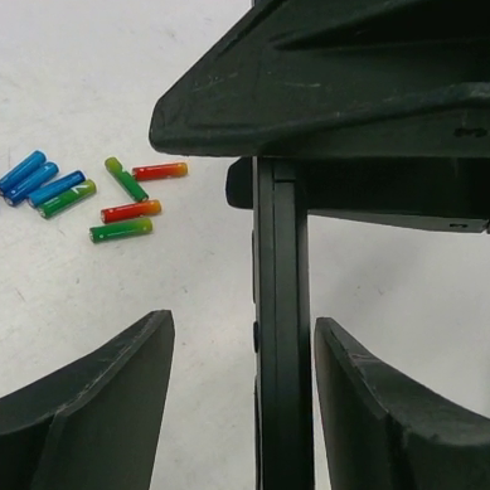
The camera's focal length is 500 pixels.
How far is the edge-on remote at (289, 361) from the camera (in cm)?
11.1
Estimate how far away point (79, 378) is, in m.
0.094
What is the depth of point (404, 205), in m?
0.143
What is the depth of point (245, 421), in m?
0.316
